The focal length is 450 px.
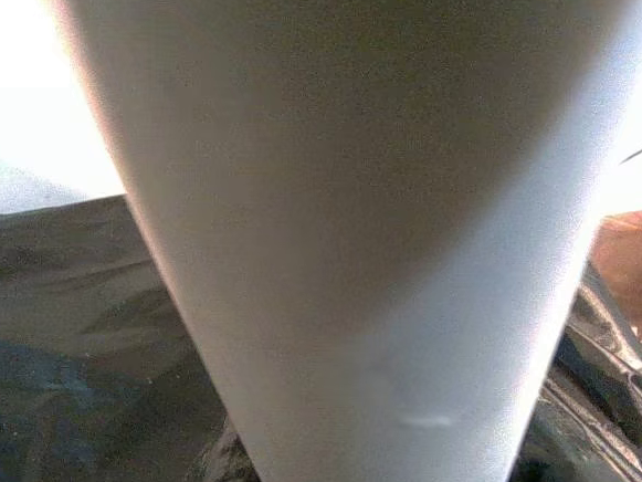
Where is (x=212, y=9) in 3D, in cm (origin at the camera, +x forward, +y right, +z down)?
(2.5, -0.6, -1.3)

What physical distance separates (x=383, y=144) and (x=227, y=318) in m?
0.02

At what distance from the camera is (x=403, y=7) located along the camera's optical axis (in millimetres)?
23

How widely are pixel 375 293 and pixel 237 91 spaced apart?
0.02m

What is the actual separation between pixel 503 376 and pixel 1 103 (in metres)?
0.44

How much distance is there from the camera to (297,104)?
0.03m

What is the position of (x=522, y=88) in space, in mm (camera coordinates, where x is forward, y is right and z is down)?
(26, 12, -9)

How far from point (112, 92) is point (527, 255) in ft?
0.10

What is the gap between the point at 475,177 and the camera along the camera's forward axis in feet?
0.09

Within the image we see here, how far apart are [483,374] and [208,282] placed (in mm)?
25

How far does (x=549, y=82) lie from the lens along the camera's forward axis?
26 mm

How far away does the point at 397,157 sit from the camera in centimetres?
2.7

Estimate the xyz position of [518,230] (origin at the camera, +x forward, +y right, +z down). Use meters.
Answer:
(0.031, 0.014, -0.001)

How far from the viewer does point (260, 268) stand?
1.31 inches

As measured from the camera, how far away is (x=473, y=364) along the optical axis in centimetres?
3.8

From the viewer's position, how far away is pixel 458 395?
0.130ft

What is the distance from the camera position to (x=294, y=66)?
0.03 meters

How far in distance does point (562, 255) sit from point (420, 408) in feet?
0.06
